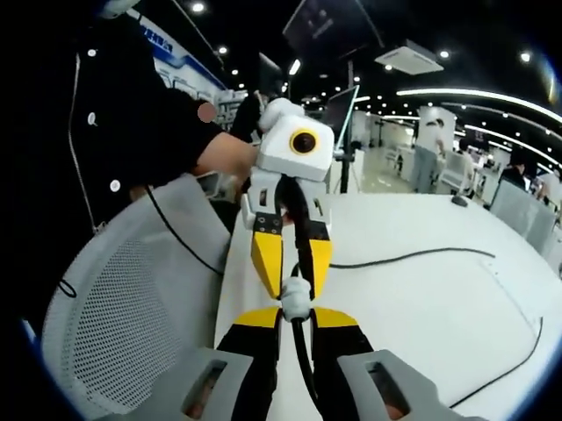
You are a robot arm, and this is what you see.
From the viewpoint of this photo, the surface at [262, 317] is 0.088 meters away.
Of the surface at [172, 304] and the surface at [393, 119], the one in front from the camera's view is the surface at [172, 304].
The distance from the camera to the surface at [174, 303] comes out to 0.185 meters.
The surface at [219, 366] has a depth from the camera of 0.049 meters.
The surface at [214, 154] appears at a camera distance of 0.290 meters.
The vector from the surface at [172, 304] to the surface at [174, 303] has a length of 0.004 meters.
